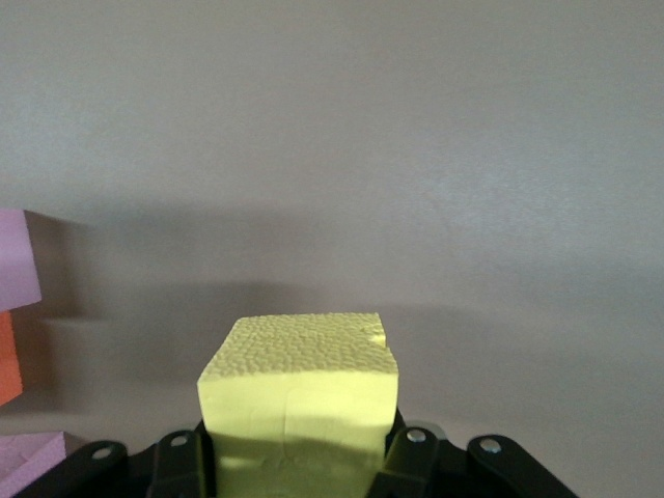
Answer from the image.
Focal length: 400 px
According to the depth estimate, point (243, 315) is 269 mm from the camera.
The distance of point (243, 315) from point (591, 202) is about 241 mm.
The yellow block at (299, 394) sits 112 mm from the camera.
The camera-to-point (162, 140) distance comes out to 258 mm.
